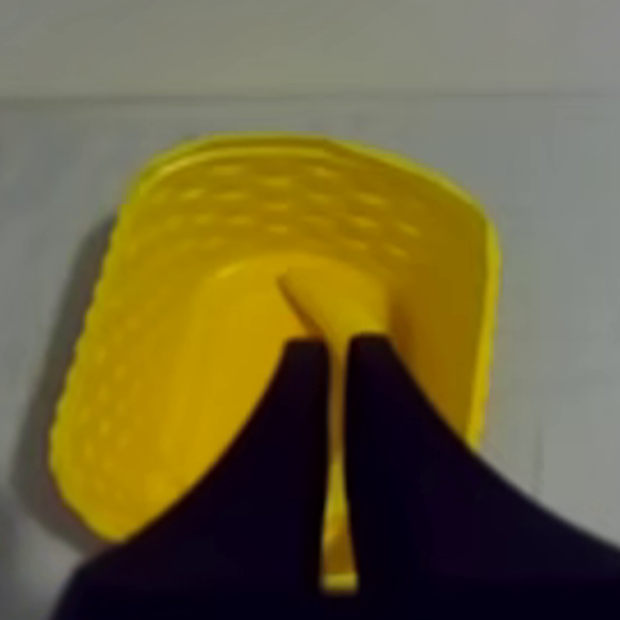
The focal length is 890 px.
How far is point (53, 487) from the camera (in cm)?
46.5
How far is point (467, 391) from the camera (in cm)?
40.8
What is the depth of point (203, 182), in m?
0.469
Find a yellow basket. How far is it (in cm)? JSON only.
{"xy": [251, 207], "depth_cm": 50.0}
